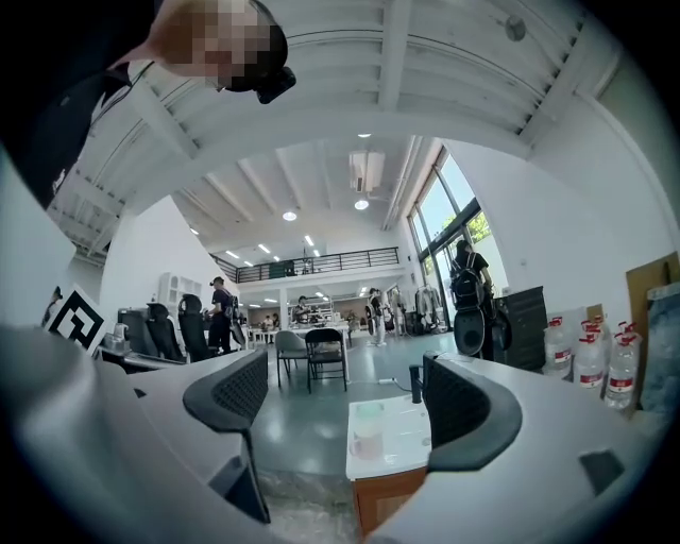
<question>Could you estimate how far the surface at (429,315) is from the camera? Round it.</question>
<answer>4.2 m</answer>
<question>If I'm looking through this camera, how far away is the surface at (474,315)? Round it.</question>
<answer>1.2 m</answer>
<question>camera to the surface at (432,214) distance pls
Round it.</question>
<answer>4.3 m</answer>
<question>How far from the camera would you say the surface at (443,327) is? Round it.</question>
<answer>3.9 m</answer>
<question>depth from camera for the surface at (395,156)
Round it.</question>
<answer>4.2 m</answer>
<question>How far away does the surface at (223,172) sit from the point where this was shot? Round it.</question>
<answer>4.1 m</answer>
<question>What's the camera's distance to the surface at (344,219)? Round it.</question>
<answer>6.8 m</answer>
